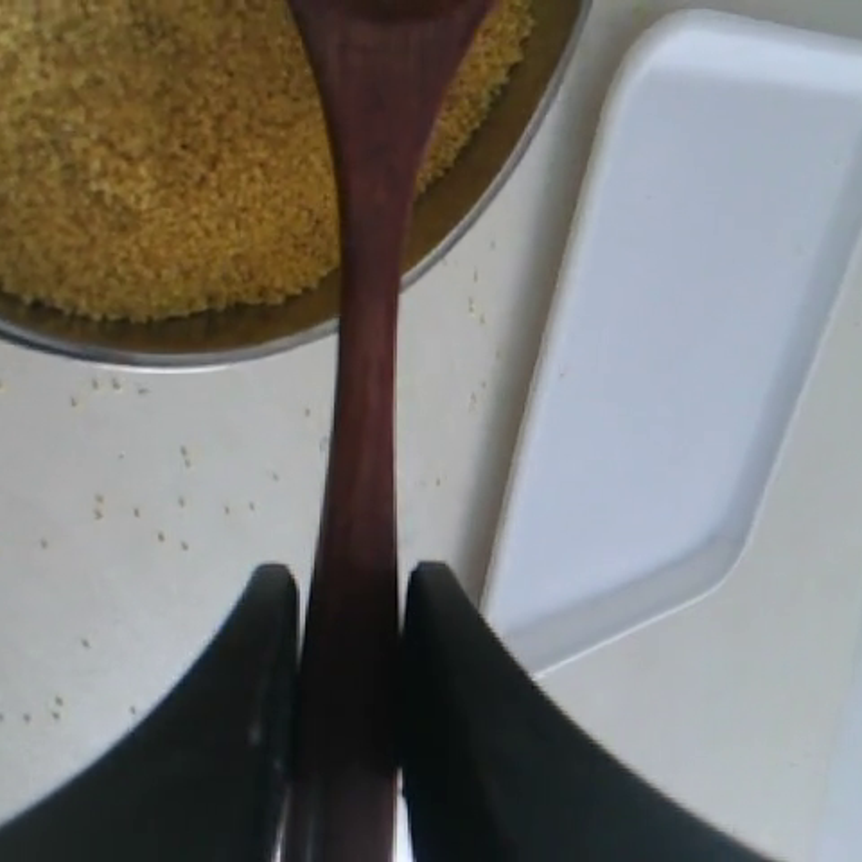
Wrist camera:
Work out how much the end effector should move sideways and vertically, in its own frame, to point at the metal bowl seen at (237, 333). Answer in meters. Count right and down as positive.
(-0.02, -0.03)
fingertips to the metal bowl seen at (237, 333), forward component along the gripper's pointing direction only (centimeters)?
4
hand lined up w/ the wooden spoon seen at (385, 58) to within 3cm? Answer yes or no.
No
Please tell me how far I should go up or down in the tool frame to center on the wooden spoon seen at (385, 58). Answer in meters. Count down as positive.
-0.07
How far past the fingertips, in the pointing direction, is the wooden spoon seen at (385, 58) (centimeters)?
1
